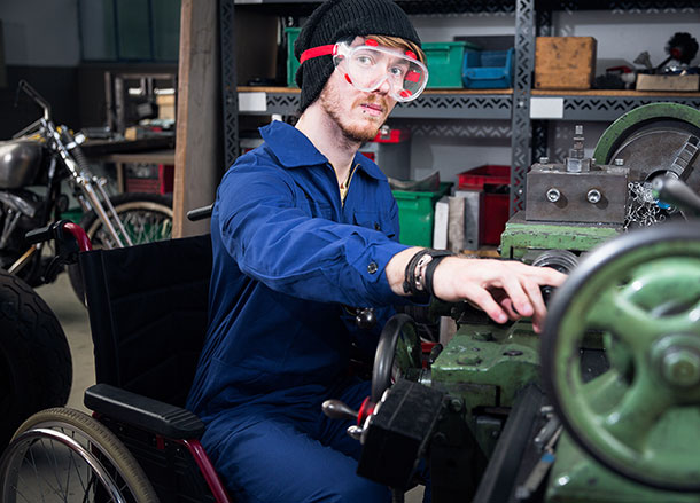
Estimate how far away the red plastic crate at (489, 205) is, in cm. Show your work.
Edges: (485, 164), (482, 246)
True size: about 36.1 cm
Apparent size = sqrt((485 - 482)^2 + (246 - 164)^2) = 82 px
Focal length: about 720 px
Distance from the camera = focal length * true size / apparent size = 720 * 36.1 / 82 = 317.0 cm
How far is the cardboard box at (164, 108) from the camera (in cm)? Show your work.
Edges: (170, 94), (170, 120)
True size: about 20.7 cm
Apparent size = 120 - 94 = 26 px
Distance from the camera = focal length * true size / apparent size = 720 * 20.7 / 26 = 573.2 cm
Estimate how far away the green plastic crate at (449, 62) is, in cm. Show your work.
Edges: (423, 49), (476, 49)
True size: about 21.8 cm
Apparent size = 476 - 423 = 53 px
Distance from the camera = focal length * true size / apparent size = 720 * 21.8 / 53 = 296.2 cm
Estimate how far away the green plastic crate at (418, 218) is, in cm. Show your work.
Edges: (423, 190), (423, 247)
True size: about 24.4 cm
Apparent size = 247 - 190 = 57 px
Distance from the camera = focal length * true size / apparent size = 720 * 24.4 / 57 = 308.2 cm
